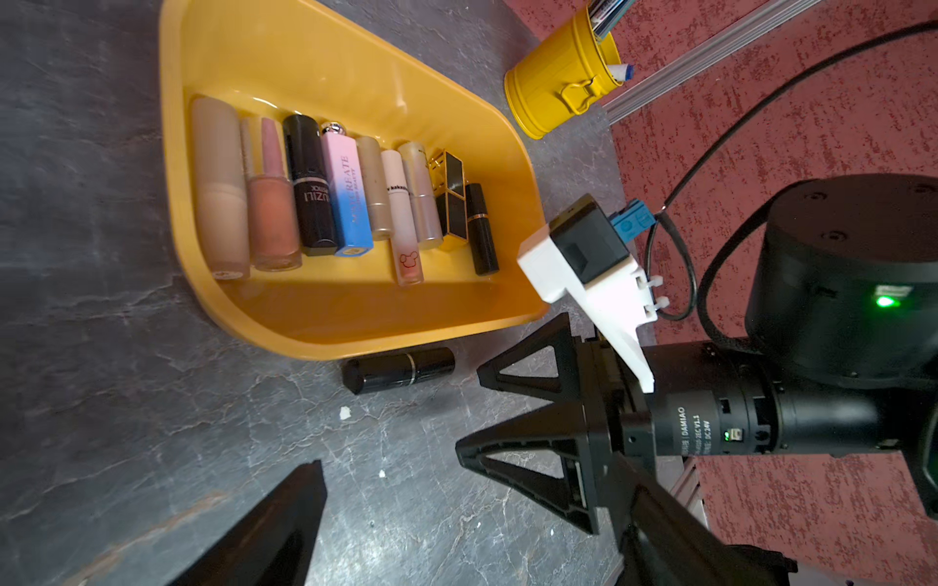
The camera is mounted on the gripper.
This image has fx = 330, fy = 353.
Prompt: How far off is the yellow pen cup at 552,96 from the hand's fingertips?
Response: 16.4 inches

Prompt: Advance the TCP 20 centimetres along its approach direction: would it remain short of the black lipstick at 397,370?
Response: no

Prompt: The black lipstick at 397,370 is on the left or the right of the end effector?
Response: left

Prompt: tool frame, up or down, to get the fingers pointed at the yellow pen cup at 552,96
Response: up

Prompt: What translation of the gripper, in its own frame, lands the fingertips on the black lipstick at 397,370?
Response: 1.6 inches left / 1.7 inches down / 3.8 inches forward

